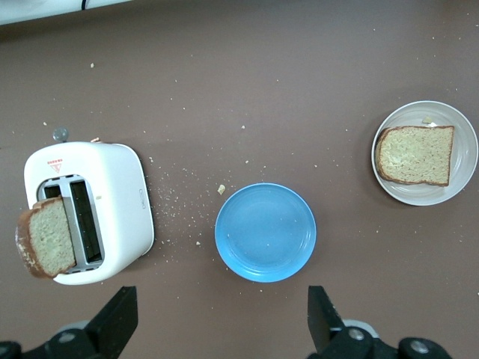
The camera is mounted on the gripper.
- the toaster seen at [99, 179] depth value: 43.4 centimetres
- end effector approach offset of the blue plate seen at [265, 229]: 41.6 centimetres
- TCP lateral offset to the blue plate: Right 5.6 centimetres
- lateral move to align with the toaster: Left 20.5 centimetres
